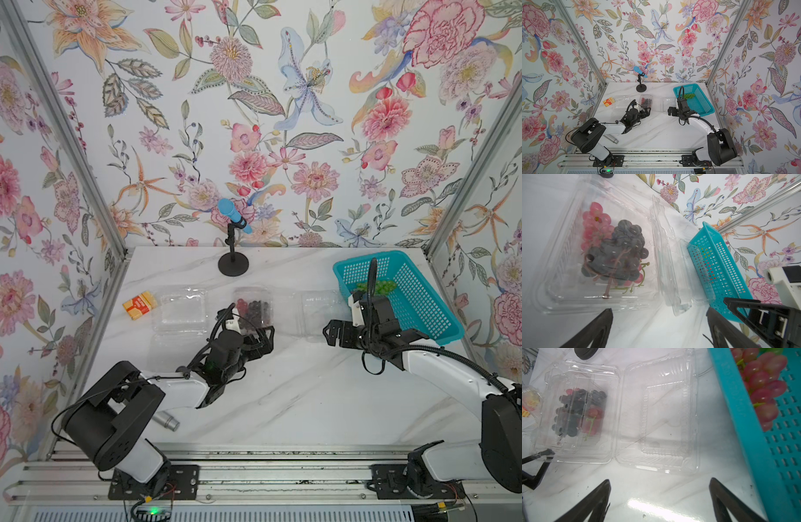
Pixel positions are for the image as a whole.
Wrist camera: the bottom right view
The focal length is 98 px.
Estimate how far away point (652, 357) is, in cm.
24.2
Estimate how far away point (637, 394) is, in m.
0.237
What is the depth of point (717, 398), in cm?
17.5
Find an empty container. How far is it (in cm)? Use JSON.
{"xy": [662, 415], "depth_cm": 20.6}
